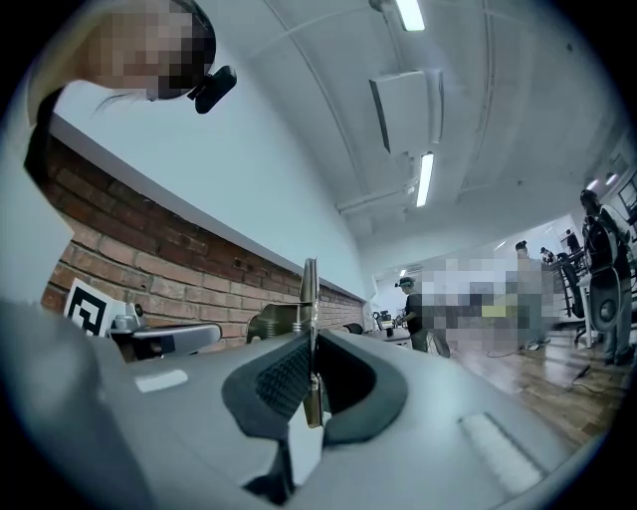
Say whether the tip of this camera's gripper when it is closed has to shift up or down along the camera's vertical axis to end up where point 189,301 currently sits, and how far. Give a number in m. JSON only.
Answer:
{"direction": "down", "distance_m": 0.106}

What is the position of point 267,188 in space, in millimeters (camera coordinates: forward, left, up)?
(772, 290, 374)

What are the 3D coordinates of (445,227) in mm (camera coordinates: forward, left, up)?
(3068, -3134, 703)

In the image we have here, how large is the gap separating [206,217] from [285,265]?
518 millimetres

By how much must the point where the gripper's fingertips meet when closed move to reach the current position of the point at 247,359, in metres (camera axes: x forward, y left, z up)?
(-0.046, 0.028, 0.003)

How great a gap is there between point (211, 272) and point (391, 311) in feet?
17.925

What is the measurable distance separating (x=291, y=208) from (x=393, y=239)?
3429 mm

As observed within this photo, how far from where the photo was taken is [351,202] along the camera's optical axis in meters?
2.432

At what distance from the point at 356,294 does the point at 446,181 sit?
306.5 centimetres

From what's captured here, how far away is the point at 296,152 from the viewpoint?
1.349 meters

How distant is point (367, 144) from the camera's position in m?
1.847

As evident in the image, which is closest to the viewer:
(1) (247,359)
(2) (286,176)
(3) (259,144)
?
(1) (247,359)

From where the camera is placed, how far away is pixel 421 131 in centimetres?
127.8

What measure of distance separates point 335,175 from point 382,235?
2.229 m

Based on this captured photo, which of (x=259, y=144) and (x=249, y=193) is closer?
(x=249, y=193)

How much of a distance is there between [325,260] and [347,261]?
3.367ft

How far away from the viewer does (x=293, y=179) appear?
3.703ft

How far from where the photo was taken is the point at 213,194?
0.447 meters

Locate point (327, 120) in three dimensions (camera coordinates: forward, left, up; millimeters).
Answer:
(1507, -108, 1704)

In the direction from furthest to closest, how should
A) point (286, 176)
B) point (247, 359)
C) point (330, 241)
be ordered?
point (330, 241), point (286, 176), point (247, 359)

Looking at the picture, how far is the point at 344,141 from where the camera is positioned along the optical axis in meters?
1.783

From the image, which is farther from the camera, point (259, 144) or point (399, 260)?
point (399, 260)

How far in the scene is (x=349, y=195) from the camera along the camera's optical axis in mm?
2714

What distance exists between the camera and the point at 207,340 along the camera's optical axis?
0.139m

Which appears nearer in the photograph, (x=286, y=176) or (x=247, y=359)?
(x=247, y=359)

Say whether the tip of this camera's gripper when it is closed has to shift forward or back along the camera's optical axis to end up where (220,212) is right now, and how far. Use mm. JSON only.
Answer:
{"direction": "forward", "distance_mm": 358}

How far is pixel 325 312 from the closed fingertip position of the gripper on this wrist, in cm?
142.7
